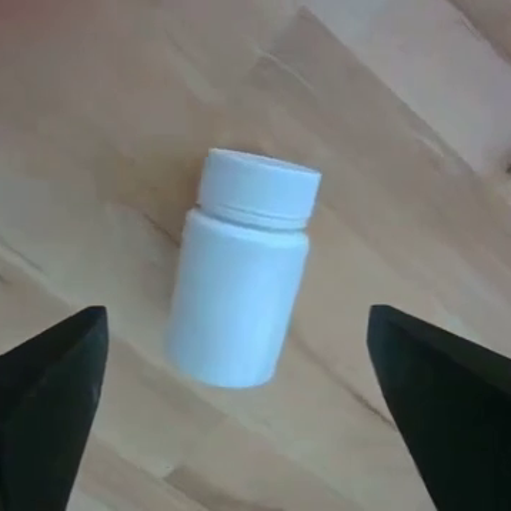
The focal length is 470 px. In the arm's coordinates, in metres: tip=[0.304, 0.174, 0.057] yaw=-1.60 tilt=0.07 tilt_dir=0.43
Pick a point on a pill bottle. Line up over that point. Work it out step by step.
Pill bottle: at (239, 269)
Spot straight below the gripper: (244, 284)
Gap right in the picture ~ -0.001 m
Gap up in the picture ~ 0.005 m
Picture right, in the arm's axes = (cos(yaw), sin(yaw)) = (cos(-1.60), sin(-1.60)) = (-0.029, -1.000)
Picture up, in the arm's axes = (-sin(yaw), cos(yaw)) = (1.000, -0.029)
Move = gap right * picture right + gap up * picture up = -0.001 * (-0.029, -1.000) + 0.005 * (1.000, -0.029) = (0.005, 0.001) m
Target = tip + move = (0.304, 0.174) + (0.005, 0.001) = (0.309, 0.175) m
Length of the move = sqrt(0.005**2 + 0.001**2) = 0.005 m
Lined up already (within 0.02 m)? 0.005 < 0.02, so yes
